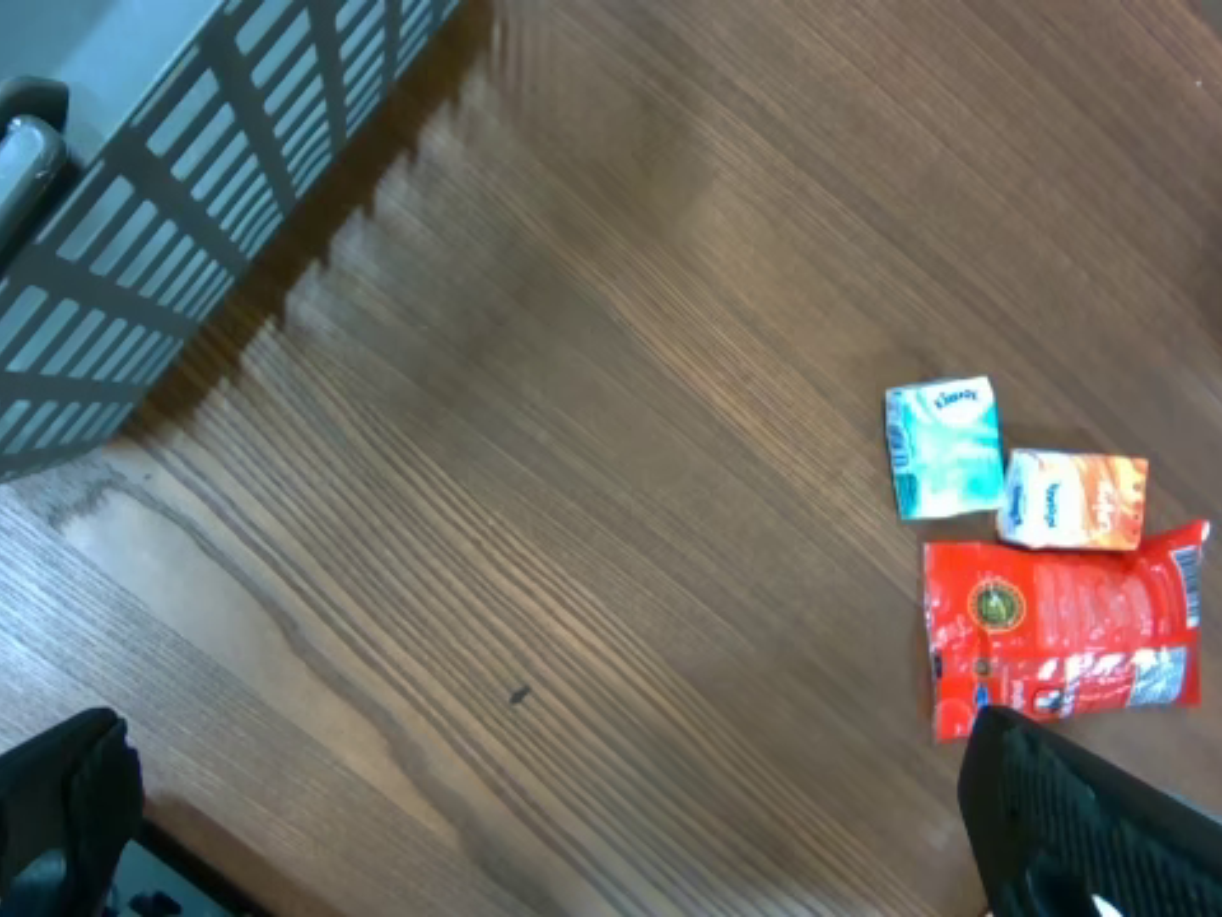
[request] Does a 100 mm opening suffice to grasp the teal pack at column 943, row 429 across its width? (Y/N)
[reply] Y
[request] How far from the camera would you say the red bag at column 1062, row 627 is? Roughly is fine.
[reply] approx. 446 mm
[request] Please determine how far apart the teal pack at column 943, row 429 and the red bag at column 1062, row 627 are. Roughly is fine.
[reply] approx. 129 mm
